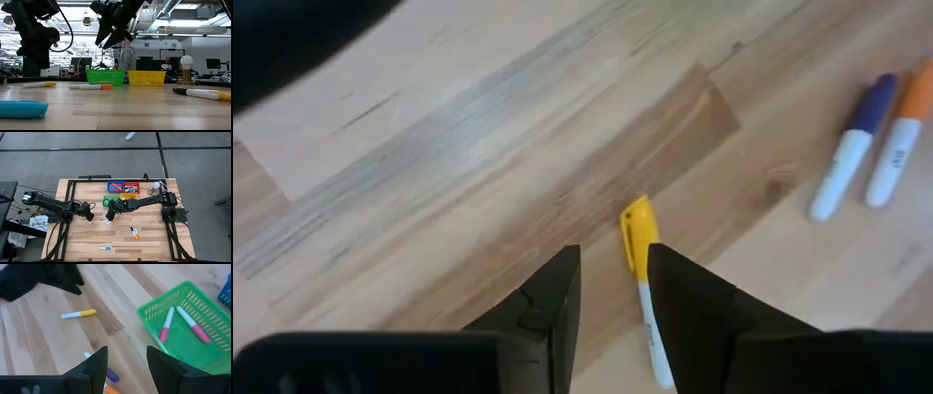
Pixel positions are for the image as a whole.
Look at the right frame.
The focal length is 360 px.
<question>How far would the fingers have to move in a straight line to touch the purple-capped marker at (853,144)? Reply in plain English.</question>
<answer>Roughly 155 millimetres.</answer>
